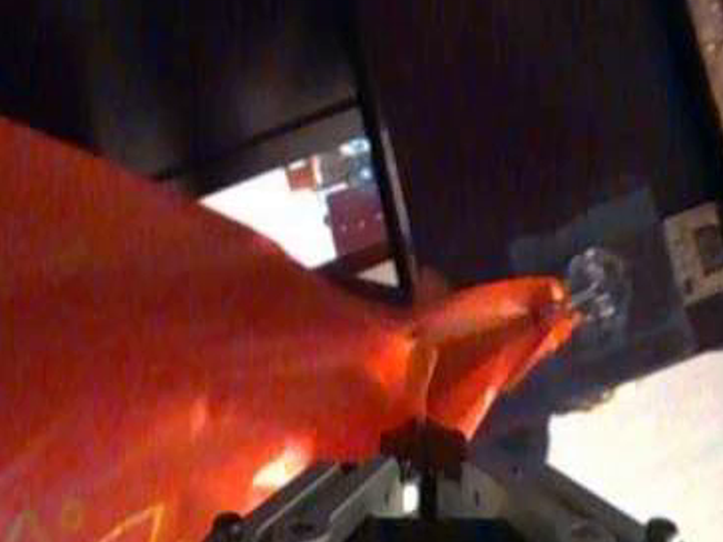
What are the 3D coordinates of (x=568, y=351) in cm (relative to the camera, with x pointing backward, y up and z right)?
(-25.9, -2.4, 8.4)

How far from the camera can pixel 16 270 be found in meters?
0.215

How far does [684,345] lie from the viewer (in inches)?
10.13

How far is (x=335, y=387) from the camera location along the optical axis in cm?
20.7

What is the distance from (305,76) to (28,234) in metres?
0.928

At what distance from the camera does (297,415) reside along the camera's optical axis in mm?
207

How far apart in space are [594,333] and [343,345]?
0.113 meters

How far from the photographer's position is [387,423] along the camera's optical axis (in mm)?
209

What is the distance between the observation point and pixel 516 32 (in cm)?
27.3

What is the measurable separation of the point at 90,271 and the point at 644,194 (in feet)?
0.699

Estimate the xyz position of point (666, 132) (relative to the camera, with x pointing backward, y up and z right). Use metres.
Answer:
(-0.264, 0.044, 0.128)

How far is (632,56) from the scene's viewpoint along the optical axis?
0.878 feet

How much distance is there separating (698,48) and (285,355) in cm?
19.1

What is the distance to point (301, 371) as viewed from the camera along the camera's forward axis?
8.16 inches

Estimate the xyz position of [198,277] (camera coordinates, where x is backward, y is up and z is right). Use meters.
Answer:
(-0.220, -0.001, -0.054)

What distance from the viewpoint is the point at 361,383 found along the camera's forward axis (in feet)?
0.681

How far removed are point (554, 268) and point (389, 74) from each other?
9.3 centimetres
